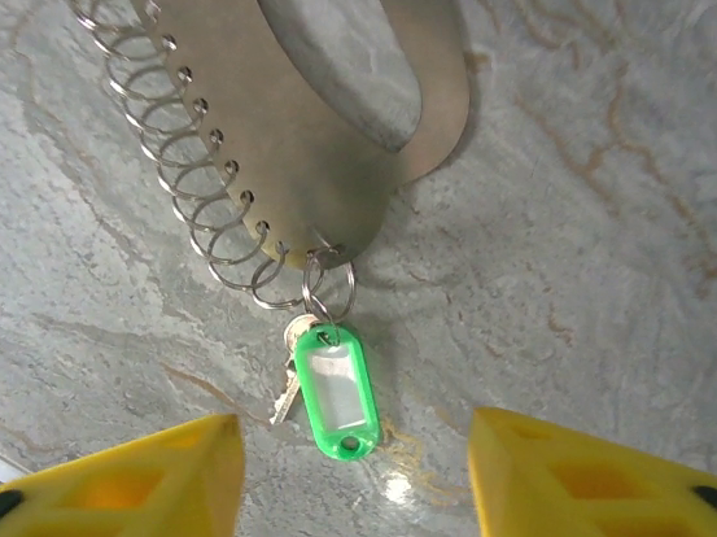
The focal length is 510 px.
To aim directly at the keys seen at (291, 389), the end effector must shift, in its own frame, down.
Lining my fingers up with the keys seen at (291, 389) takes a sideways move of 2.0 centimeters left.
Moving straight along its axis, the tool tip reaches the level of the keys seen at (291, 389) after 6.2 centimeters.
